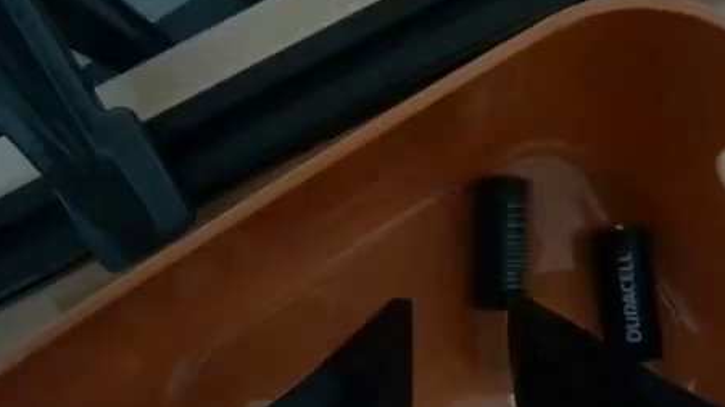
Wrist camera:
Prompt: Distance from camera: which is greater, the spot at pixel 10,127 or the spot at pixel 381,242?
(a) the spot at pixel 10,127
(b) the spot at pixel 381,242
Response: b

Prompt: Between the spot at pixel 535,283 and the spot at pixel 87,394, which is at greater depth?
(a) the spot at pixel 87,394
(b) the spot at pixel 535,283
Response: b

Prompt: How distant is the spot at pixel 10,127 from the spot at pixel 87,394?
(a) 5.6 cm
(b) 3.5 cm
Response: a

Prompt: Guess how far the spot at pixel 613,126 is from the lens.
(a) 11.2 cm
(b) 24.3 cm
Response: a

